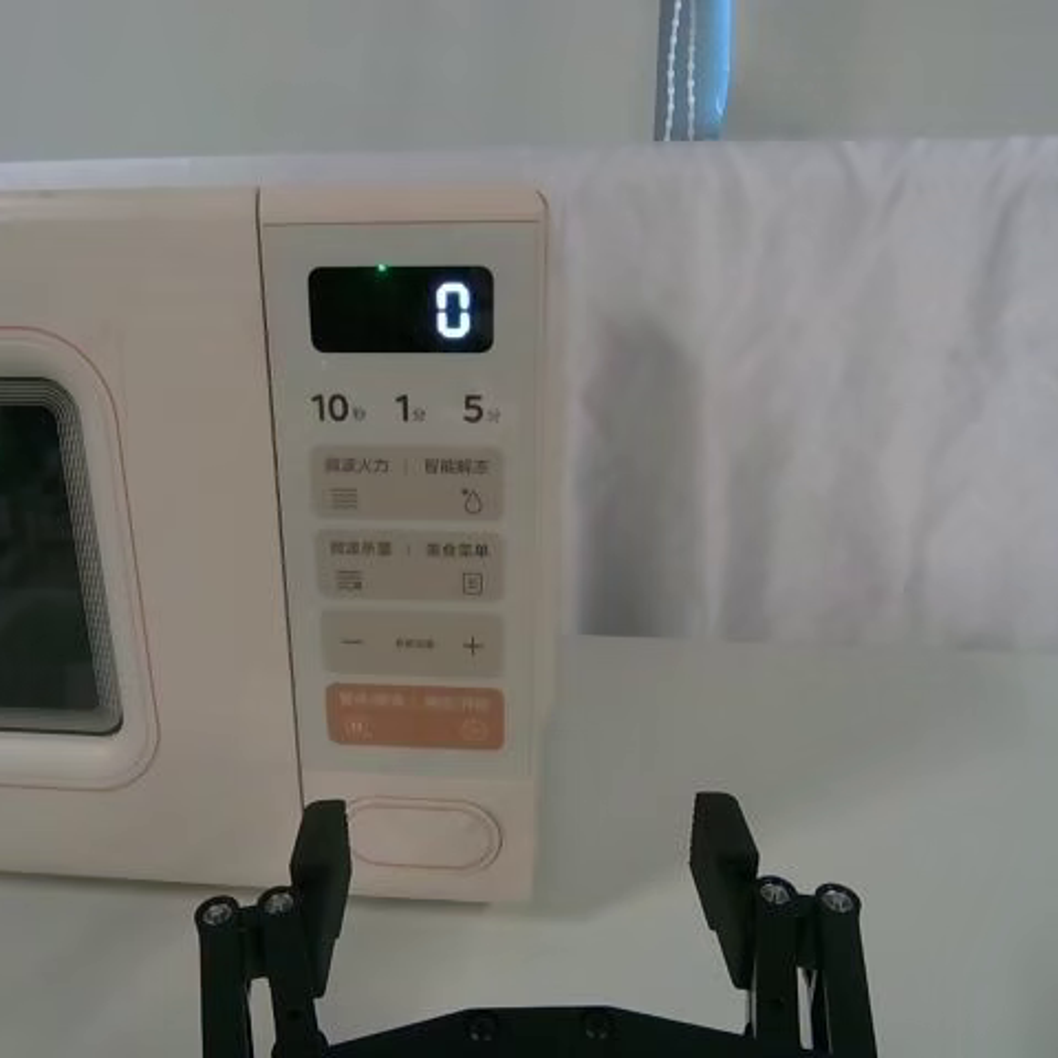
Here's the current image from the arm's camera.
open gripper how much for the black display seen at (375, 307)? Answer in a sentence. The width of the black display seen at (375, 307) is 2.3 centimetres.
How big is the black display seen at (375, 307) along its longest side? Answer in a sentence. A ruler laid along the black display seen at (375, 307) would read about 5.2 centimetres.
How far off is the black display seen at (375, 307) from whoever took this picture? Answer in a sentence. From the viewpoint of this photo, the black display seen at (375, 307) is 24.7 centimetres away.
